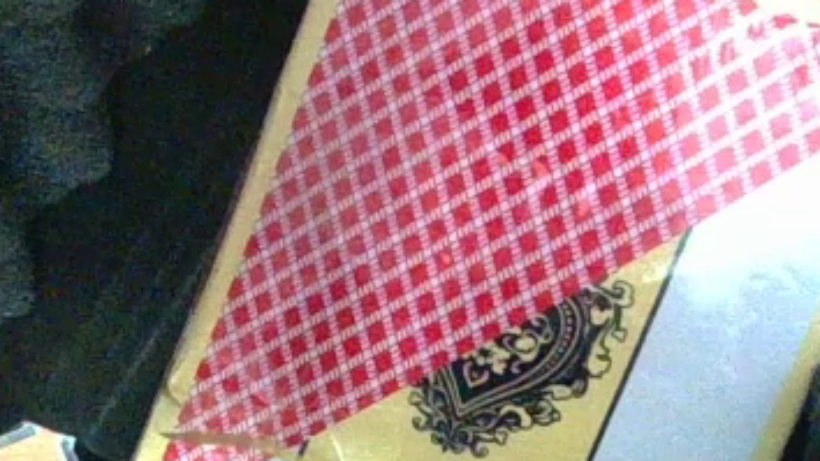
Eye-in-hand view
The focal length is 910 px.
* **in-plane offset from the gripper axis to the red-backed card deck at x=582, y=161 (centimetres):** right 2.2, up 2.4
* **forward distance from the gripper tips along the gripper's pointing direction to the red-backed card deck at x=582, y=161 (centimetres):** 1.3
